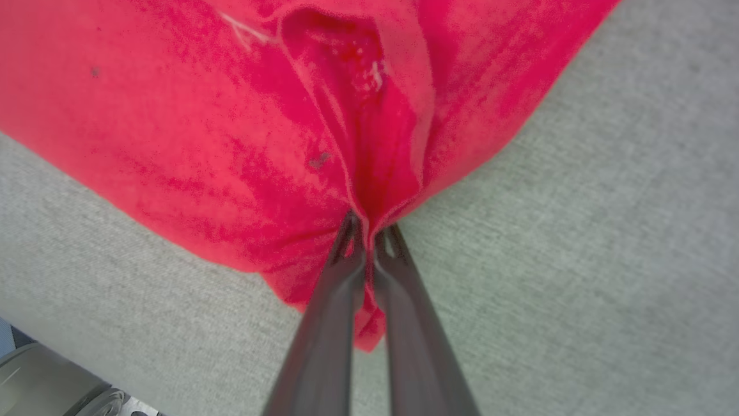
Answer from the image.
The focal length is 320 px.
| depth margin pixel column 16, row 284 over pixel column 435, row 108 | 0.039m |
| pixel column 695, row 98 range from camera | 0.085m |
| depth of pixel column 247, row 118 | 0.092m |
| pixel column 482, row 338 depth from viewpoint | 0.107m |
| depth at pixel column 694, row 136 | 0.087m |
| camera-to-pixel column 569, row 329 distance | 0.103m |
